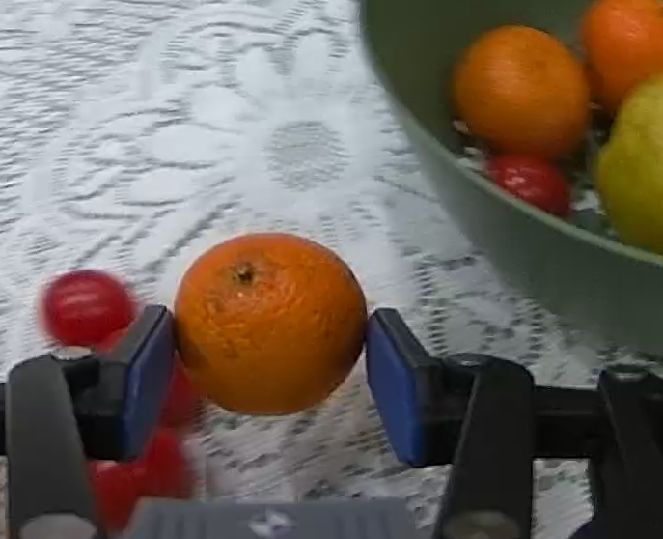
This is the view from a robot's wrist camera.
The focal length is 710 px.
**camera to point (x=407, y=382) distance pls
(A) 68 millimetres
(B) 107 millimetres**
B

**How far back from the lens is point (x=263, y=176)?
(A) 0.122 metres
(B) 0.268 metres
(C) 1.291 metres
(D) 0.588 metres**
B

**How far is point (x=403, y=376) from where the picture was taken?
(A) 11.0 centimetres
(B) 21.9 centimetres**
A

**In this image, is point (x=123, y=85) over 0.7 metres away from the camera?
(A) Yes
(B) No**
B

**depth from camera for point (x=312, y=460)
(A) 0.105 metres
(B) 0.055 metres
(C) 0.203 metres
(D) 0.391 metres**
C

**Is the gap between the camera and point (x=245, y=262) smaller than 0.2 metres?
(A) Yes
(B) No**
A

